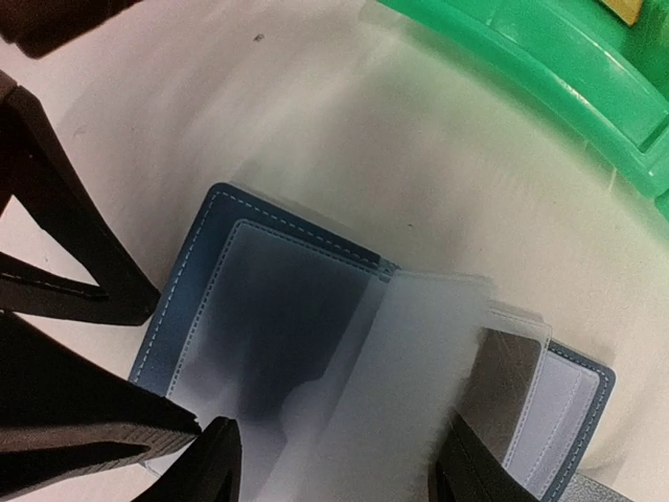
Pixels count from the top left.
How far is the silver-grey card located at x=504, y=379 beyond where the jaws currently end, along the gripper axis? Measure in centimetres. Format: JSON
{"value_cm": 1.1}
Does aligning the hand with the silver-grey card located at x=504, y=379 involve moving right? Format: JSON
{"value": true}
